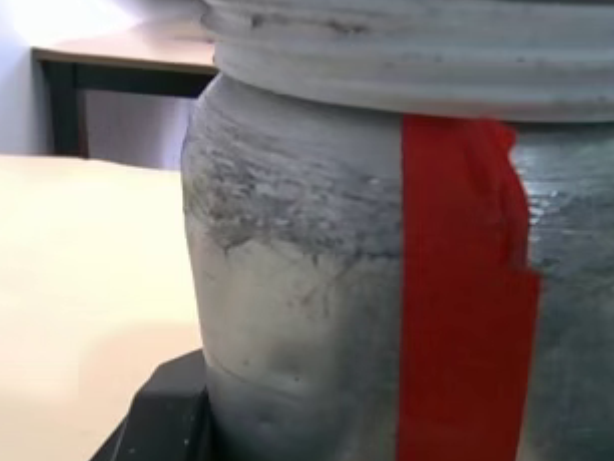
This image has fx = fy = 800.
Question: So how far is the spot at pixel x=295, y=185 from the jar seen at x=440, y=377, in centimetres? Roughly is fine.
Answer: Around 2 cm.

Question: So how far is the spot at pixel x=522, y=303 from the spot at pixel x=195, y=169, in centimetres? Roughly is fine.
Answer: Around 3 cm.

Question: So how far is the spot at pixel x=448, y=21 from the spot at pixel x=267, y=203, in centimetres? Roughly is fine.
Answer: Around 2 cm.

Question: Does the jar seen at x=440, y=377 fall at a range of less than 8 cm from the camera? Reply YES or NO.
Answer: YES.

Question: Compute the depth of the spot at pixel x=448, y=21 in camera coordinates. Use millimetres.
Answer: Around 56 mm.

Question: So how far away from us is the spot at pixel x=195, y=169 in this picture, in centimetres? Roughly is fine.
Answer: Around 7 cm.

